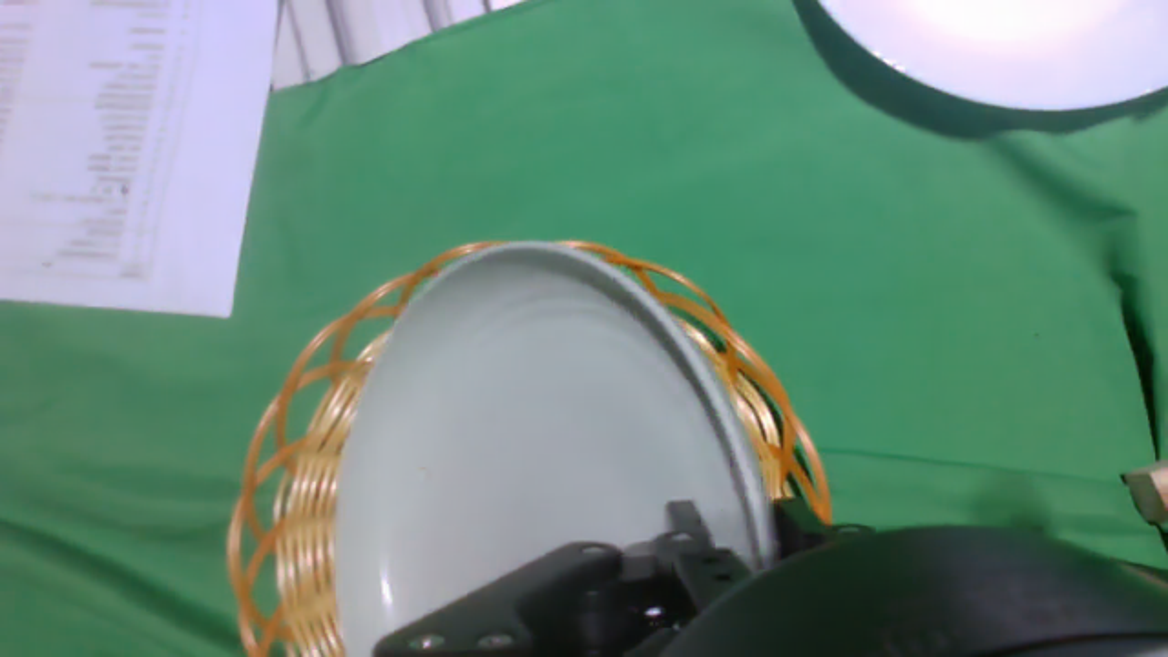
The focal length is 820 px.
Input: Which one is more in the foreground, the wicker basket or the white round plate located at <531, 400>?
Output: white round plate
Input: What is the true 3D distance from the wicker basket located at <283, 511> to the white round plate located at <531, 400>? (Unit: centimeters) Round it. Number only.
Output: 16
